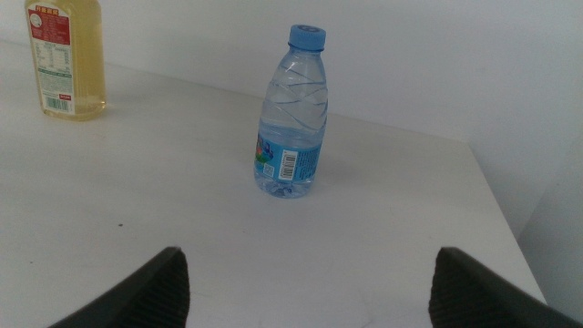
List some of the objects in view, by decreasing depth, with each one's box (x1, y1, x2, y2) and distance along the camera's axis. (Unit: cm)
1. yellow liquid bottle: [25, 0, 106, 120]; 42.8 cm
2. clear plastic water bottle: [254, 25, 328, 198]; 38.1 cm

